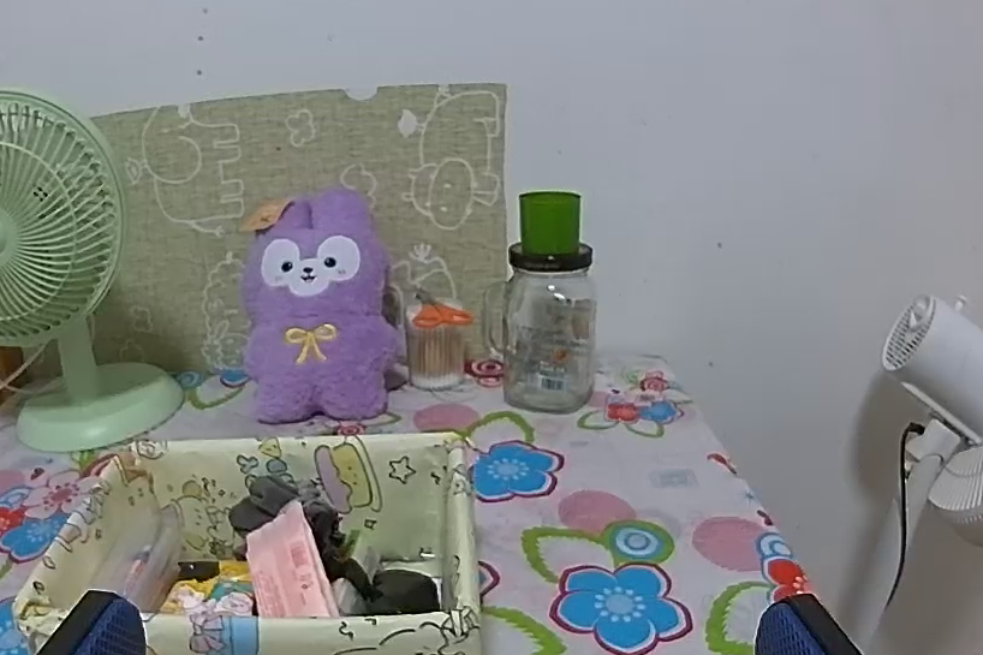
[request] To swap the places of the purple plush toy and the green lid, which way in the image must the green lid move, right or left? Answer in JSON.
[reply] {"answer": "left"}
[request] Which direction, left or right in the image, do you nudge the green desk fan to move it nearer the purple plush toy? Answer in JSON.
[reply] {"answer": "right"}
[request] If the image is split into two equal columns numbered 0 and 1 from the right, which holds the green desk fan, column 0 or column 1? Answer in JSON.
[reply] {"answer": "column 1"}
